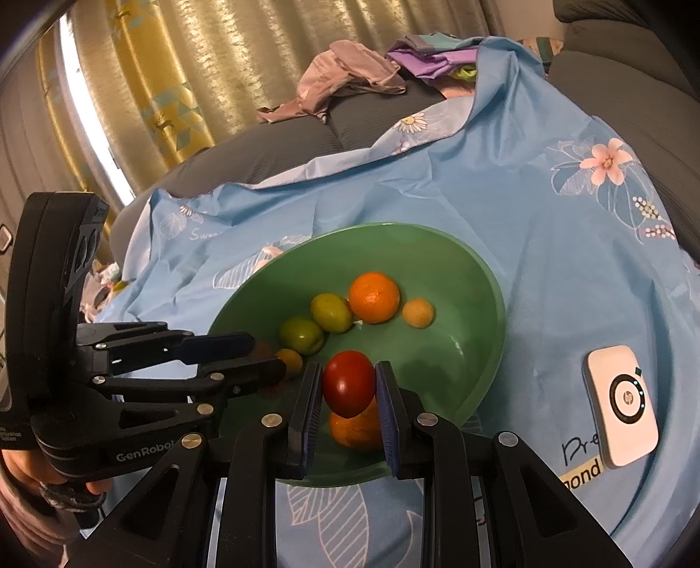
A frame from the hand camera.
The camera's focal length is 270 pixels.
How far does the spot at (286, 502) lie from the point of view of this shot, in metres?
Around 0.148m.
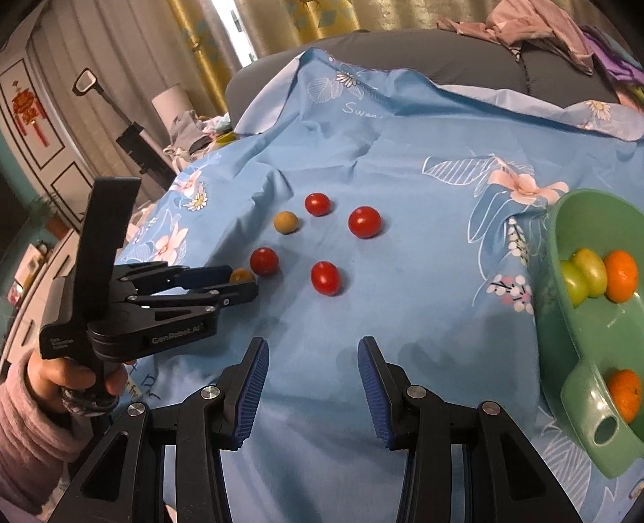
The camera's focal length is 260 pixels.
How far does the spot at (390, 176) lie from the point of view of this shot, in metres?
Around 0.283m.
